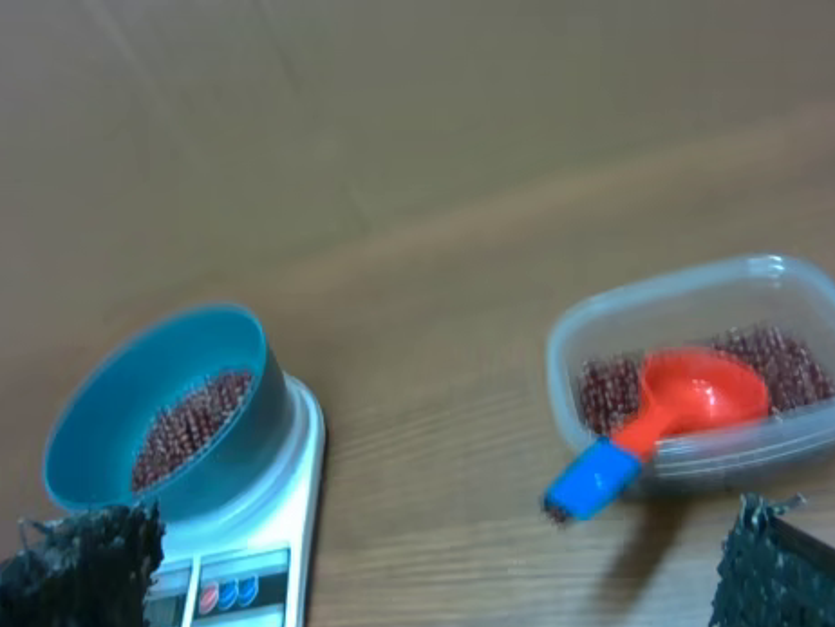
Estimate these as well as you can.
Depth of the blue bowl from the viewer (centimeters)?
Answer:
Depth: 46.3 centimetres.
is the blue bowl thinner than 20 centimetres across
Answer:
Yes.
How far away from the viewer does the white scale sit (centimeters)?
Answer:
The white scale sits about 36.6 centimetres away.
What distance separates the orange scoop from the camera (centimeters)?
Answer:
Approximately 33.5 centimetres.
